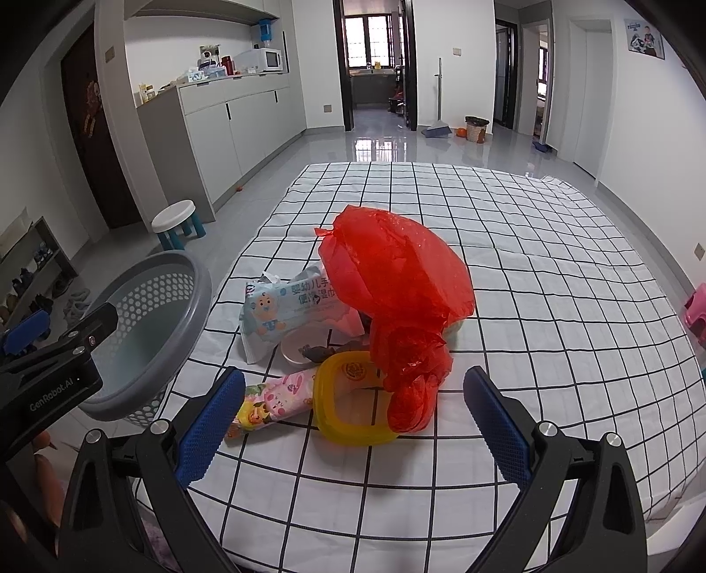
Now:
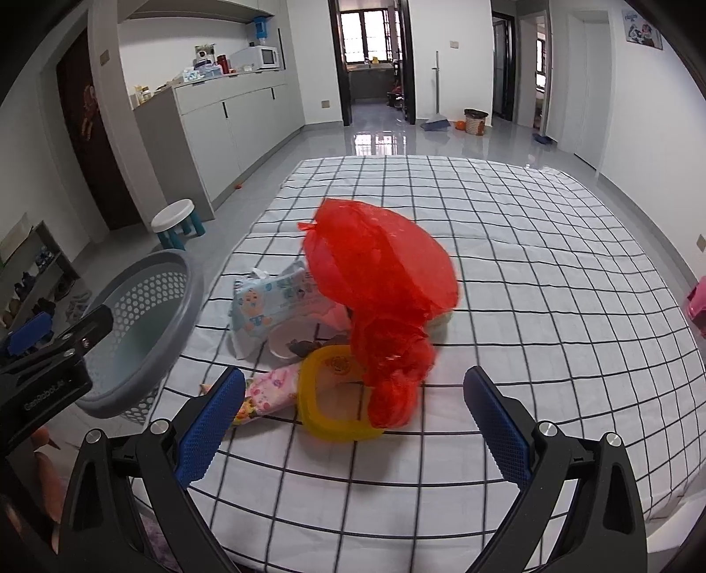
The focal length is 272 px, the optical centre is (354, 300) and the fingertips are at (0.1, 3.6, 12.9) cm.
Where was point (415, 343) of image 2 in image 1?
[435, 350]
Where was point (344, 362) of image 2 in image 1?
[359, 368]
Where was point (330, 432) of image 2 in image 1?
[346, 437]
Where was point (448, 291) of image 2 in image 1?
[465, 299]
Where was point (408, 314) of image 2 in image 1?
[427, 321]
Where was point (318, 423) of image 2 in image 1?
[335, 428]
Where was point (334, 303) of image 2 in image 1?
[349, 309]
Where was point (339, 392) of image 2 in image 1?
[353, 398]
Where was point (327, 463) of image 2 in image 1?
[341, 468]
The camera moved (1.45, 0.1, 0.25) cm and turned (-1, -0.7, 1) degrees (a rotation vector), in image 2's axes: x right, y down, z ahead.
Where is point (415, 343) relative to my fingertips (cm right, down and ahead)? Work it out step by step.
Same point in image 1: (435, 350)
Lens distortion: too large to triangulate
Estimated depth ≈ 14.2 cm
Right of the camera = (x - centre x) × depth / focal length = (415 - 354) × 14.2 / 272 = 3.2 cm
Down from the camera = (y - centre y) × depth / focal length = (343 - 300) × 14.2 / 272 = 2.2 cm
From the fingertips = (right, down, depth) - fingertips = (3.2, 2.2, 14.2) - (0.1, 3.6, 12.9) = (3.1, -1.4, 1.3) cm
Between the fingers? no
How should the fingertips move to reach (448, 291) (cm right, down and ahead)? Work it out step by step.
Same point in image 1: (465, 299)
Lens distortion: too large to triangulate
Estimated depth ≈ 14.9 cm
Right of the camera ≈ 5.4 cm
Down from the camera ≈ -0.5 cm
From the fingertips = (right, down, depth) - fingertips = (5.4, -0.5, 14.9) - (0.1, 3.6, 12.9) = (5.3, -4.1, 2.0) cm
Between the fingers? no
